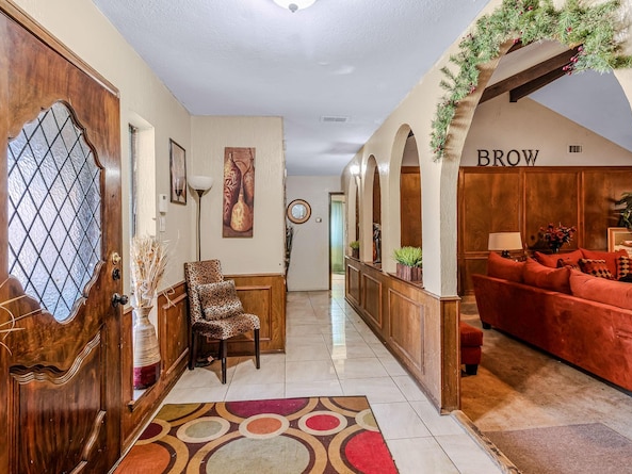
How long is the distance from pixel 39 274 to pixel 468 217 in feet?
20.3

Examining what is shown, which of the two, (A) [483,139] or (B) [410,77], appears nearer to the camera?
(B) [410,77]

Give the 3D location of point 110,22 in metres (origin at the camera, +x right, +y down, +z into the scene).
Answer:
(-1.21, -1.26, 2.08)

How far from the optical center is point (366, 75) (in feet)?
9.28

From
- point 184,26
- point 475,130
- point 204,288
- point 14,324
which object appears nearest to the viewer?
point 14,324

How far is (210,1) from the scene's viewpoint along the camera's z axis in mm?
1886

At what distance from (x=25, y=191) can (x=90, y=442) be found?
4.11 ft

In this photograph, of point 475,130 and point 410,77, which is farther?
point 475,130

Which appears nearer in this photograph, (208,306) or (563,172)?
(208,306)

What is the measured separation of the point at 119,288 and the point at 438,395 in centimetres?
225

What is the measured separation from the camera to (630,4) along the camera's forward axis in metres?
1.16

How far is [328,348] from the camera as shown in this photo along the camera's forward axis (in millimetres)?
3952

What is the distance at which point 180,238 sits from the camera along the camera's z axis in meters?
3.34

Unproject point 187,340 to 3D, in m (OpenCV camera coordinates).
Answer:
(-1.27, 1.01, 3.48)

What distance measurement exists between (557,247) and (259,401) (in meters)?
5.77

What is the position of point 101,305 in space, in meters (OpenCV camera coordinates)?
(-1.13, 0.36, 1.87)

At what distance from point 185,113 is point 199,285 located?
1.74m

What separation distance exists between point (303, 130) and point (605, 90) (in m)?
4.21

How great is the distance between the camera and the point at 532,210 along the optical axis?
6.32 meters

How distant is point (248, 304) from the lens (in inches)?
150

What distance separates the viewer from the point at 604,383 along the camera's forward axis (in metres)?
3.02

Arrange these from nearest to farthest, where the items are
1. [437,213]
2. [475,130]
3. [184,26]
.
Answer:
[184,26] → [437,213] → [475,130]

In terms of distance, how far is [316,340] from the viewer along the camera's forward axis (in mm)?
4277
